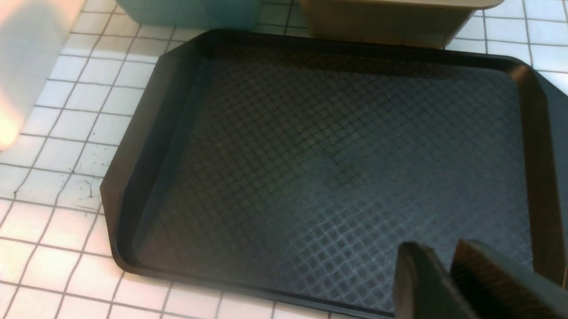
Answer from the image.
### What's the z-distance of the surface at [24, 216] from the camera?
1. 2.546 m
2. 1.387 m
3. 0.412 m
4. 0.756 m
3

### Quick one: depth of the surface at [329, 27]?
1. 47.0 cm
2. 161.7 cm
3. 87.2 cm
1

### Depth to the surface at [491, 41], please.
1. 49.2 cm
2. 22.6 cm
1

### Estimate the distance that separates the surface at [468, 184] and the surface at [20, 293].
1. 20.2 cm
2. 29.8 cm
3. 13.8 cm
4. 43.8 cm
4

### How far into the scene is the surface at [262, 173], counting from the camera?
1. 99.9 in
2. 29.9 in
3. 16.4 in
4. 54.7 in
3

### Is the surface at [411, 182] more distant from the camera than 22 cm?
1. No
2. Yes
2

